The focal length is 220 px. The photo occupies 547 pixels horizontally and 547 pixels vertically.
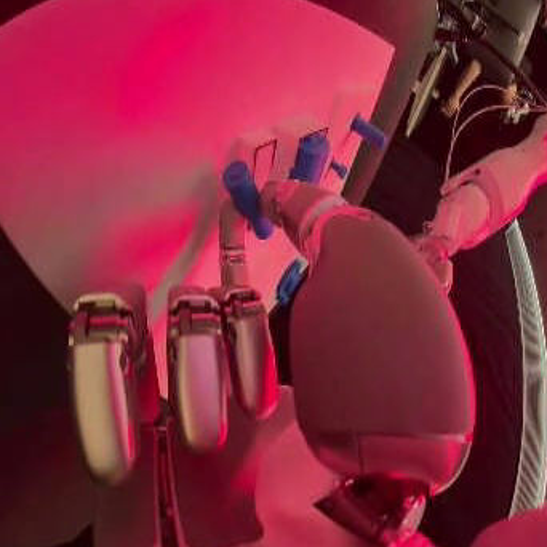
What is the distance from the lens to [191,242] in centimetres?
12.7

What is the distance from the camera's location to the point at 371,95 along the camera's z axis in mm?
228

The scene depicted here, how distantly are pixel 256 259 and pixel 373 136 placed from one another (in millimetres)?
169

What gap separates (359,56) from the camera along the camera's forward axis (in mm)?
154

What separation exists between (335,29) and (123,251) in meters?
0.176

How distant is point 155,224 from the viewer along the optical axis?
0.098 meters

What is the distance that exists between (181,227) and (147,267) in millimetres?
26

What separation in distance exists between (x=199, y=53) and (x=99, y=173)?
0.054 metres

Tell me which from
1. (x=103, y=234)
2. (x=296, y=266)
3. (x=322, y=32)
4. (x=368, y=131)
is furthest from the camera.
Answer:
(x=296, y=266)

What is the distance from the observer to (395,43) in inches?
7.99

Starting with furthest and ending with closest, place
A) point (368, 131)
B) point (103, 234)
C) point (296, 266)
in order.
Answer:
point (296, 266)
point (368, 131)
point (103, 234)

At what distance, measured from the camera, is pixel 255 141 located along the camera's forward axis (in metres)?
0.111

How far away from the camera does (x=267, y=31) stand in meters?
0.081

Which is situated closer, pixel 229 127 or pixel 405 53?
pixel 229 127

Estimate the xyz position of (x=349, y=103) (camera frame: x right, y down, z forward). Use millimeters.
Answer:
(80, -143, 190)

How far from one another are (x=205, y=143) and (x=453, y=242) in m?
0.391

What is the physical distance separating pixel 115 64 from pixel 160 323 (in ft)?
0.432

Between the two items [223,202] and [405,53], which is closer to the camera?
[223,202]

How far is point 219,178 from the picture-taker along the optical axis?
0.117m

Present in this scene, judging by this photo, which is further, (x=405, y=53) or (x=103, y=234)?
(x=405, y=53)

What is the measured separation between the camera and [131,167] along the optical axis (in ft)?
0.236

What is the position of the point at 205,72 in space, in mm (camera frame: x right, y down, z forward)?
(-29, -68, 74)

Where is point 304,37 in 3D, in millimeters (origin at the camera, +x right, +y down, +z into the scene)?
(18, -114, 99)
